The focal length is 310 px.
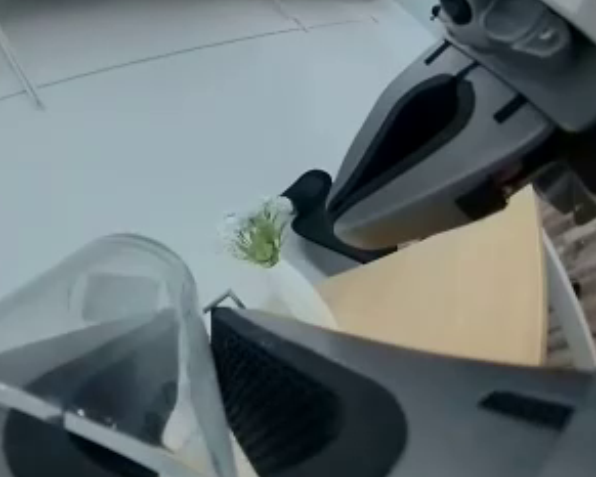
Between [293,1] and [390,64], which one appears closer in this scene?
[293,1]

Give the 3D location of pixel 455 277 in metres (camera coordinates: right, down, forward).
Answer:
(0.284, 0.076, 0.585)

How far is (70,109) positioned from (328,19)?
2.84m

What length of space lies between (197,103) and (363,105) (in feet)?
4.99

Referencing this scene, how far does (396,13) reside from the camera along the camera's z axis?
4342 millimetres

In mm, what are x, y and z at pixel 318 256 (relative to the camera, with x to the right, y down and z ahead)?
(98, 88, 1562)

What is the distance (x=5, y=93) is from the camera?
0.76 m

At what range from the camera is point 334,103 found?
216.7 cm

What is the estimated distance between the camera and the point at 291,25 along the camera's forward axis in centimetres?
226.5

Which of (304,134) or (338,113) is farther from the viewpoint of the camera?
(338,113)

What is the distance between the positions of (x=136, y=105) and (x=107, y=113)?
0.496 ft

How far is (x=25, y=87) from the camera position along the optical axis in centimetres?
82.1

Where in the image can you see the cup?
[78, 324]

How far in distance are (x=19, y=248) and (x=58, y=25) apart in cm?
118.7

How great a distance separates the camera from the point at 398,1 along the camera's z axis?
4276 mm

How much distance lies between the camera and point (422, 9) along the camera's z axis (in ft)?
13.84

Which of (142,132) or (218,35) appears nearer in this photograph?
(142,132)

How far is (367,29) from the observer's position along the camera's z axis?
3328 millimetres
